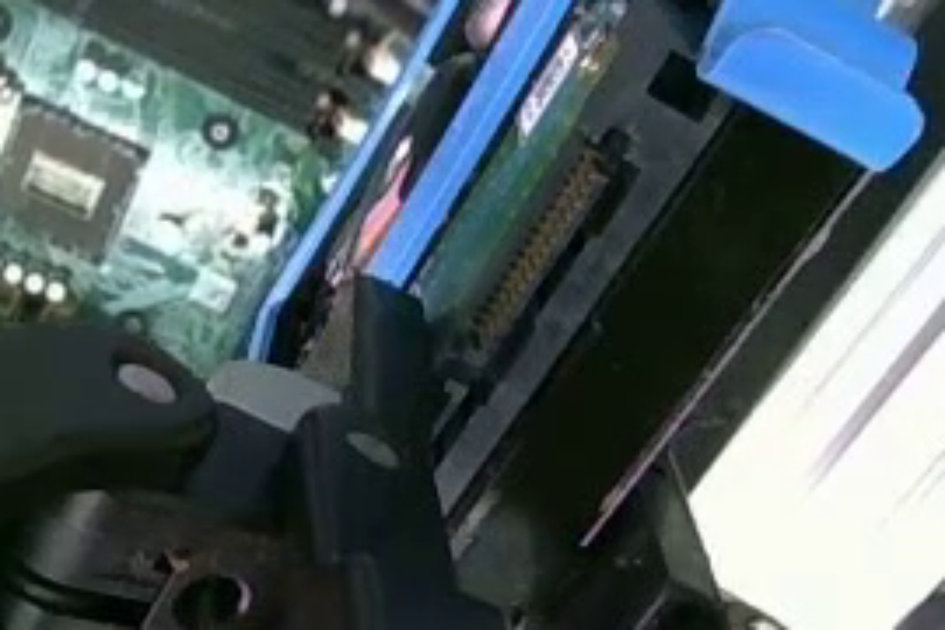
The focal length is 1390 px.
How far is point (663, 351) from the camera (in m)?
0.132
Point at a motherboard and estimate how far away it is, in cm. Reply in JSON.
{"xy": [43, 99], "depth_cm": 42.7}
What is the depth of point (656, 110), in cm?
12.3
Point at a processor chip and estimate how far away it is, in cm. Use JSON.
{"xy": [64, 183], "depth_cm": 44.2}
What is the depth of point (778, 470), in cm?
52.4
